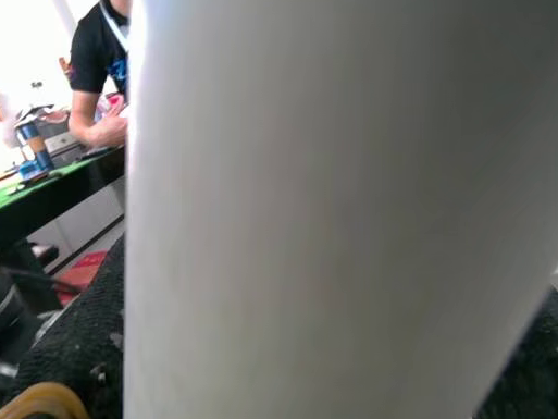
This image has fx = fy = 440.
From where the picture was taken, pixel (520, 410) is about 6.6cm away.
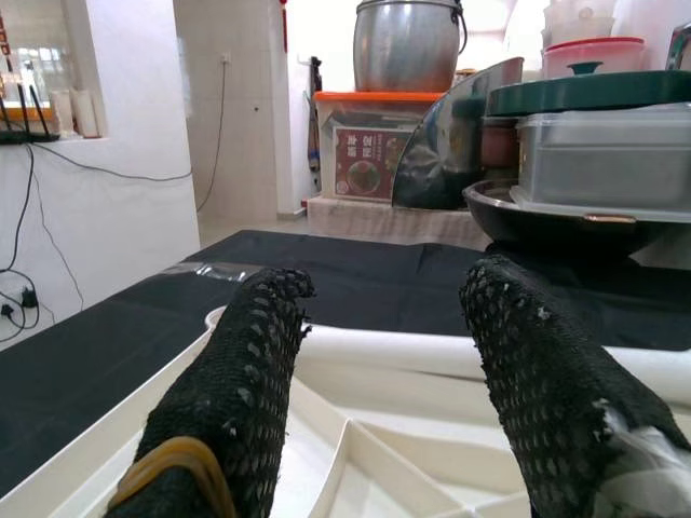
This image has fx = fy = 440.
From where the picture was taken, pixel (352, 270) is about 65.6cm away.
